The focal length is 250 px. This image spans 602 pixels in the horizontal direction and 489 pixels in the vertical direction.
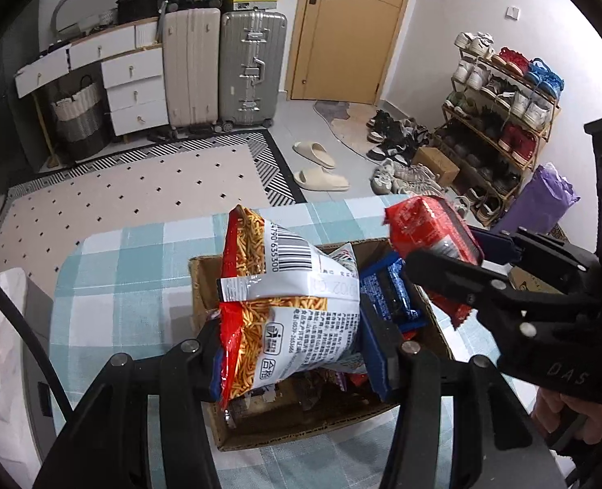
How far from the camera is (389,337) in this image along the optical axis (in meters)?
0.08

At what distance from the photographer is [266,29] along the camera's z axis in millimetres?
944

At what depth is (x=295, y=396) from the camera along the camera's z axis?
0.760ft

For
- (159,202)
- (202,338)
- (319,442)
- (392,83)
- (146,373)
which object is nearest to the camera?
(146,373)

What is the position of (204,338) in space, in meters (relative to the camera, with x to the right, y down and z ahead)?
(-0.035, 0.035, 0.082)

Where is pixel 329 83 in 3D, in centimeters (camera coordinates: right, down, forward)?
(27.7, -158.6, 206.5)

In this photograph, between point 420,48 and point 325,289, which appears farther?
point 420,48

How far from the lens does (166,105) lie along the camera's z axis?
1.15 m

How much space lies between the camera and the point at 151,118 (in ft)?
3.82

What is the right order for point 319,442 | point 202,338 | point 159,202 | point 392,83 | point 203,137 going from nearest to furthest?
point 202,338, point 319,442, point 159,202, point 203,137, point 392,83

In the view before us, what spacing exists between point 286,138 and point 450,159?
1.31m

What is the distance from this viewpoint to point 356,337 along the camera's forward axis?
0.10 m

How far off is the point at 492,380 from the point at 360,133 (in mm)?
1982

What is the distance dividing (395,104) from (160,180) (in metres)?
2.54

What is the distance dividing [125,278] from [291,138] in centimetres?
146.0

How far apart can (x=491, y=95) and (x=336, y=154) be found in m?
1.23

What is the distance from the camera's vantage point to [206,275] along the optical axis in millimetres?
235

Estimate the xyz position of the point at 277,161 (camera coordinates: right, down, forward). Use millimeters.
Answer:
(-129, -453, 1309)

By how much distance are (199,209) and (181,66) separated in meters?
0.83

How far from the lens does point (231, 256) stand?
0.10 meters

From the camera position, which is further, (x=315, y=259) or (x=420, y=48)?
(x=420, y=48)

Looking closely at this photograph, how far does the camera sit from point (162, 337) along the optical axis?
257 millimetres

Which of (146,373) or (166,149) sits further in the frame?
(166,149)
